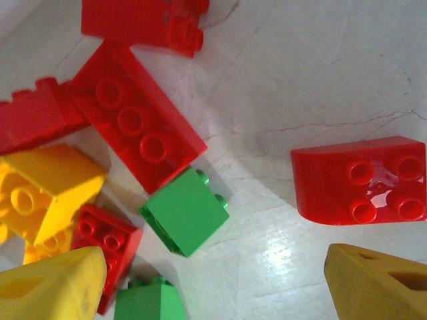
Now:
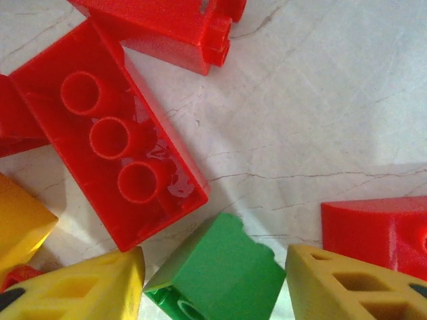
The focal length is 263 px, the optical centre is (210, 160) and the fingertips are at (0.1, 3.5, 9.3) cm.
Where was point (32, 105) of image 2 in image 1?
[80, 104]
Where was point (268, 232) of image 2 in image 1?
[251, 175]
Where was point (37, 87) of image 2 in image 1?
[81, 92]
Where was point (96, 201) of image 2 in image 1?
[128, 163]
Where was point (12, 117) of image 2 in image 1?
[68, 111]
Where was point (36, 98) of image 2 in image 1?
[81, 99]
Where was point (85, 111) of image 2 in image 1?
[113, 104]
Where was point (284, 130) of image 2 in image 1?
[256, 95]
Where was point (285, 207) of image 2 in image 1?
[262, 155]
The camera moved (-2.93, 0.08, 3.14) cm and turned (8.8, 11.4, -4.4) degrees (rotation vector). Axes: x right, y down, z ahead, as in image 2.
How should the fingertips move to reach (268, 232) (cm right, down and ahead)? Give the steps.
In image 1: (251, 175)
Lens distortion: small
With the camera's turn undone = (251, 175) rotated by (-8.8, -11.4, 4.4) degrees = (196, 217)
Parallax in x = 196 − 268 = -72 px
Pixels from centre = 196 − 210 = -14 px
Depth = (focal length × move right − pixels from centre × move ahead) / parallax = (263 × (-2.93) − (-14) × 3.14) / (-72) = (-770.59 − (-43.96)) / (-72) = -726.63 / (-72) = 10.1 cm
Right of the camera = (x − centre x) × depth / focal length = (268 − 210) × 10.1 / 263 = 2.2 cm
Down from the camera = (y − centre y) × depth / focal length = (232 − 160) × 10.1 / 263 = 2.8 cm
From the fingertips = (right, down, depth) − fingertips = (2.2, 2.8, 10.1) − (0.1, 3.5, 9.3) = (2.1, -0.7, 0.8) cm
If I closed now, would that point be between the fingertips? maybe
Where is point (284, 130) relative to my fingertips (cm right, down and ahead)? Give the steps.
In image 1: (256, 95)
Lens distortion: small
With the camera's turn undone = (256, 95) rotated by (-8.8, -11.4, 4.4) degrees = (206, 139)
Parallax in x = 206 − 284 = -78 px
Pixels from centre = 206 − 210 = -4 px
Depth = (focal length × move right − pixels from centre × move ahead) / parallax = (263 × (-2.93) − (-4) × 3.14) / (-78) = (-770.59 − (-12.56)) / (-78) = -758.03 / (-78) = 9.7 cm
Right of the camera = (x − centre x) × depth / focal length = (284 − 210) × 9.7 / 263 = 2.7 cm
Down from the camera = (y − centre y) × depth / focal length = (130 − 160) × 9.7 / 263 = -1.1 cm
From the fingertips = (right, down, depth) − fingertips = (2.7, -1.1, 9.7) − (0.1, 3.5, 9.3) = (2.6, -4.6, 0.4) cm
If I closed now, would that point be between the fingertips? no
